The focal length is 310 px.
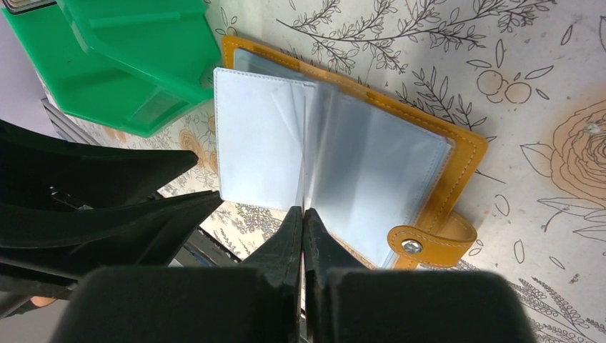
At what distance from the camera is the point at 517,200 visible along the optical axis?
5.16 inches

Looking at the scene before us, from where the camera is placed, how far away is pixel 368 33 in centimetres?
14.0

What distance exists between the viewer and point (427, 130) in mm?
138

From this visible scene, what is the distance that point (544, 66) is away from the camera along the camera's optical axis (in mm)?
106

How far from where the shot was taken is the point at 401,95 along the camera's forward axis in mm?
143

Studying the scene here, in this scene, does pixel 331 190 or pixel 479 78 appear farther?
pixel 331 190

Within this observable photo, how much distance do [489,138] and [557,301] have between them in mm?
83

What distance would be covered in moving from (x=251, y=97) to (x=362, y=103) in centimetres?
5.5

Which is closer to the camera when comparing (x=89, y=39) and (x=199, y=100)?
(x=89, y=39)

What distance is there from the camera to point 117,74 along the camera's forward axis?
0.249m

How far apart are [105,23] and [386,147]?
152mm

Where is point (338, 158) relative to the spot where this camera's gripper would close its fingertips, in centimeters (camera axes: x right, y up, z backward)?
(1.9, 2.7, -2.4)

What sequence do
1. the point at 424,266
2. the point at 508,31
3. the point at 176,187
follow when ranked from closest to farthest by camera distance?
the point at 508,31 → the point at 424,266 → the point at 176,187

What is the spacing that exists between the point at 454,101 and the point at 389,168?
4.4cm

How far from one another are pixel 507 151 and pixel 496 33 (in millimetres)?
46

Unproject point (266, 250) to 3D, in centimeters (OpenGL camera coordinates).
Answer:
(-1.2, -2.2, -9.1)

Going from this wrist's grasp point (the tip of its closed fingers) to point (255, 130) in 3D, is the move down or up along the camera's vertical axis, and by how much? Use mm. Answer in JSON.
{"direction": "up", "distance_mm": 42}

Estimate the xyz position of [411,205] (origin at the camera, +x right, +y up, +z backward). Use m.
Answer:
(0.054, -0.015, -0.157)

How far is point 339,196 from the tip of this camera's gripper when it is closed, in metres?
0.041

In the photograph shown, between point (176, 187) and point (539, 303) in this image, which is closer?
point (539, 303)

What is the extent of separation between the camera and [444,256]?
0.140m

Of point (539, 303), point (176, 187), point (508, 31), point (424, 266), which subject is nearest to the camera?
point (508, 31)

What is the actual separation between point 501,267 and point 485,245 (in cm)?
1.3

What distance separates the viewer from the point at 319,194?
19.0 centimetres

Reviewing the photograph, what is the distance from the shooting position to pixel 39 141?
176mm

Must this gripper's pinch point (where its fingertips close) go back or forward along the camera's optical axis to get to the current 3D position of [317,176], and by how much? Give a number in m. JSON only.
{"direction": "forward", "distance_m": 0.034}

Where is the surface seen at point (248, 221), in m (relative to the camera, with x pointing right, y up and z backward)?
(-0.053, -0.043, -0.287)
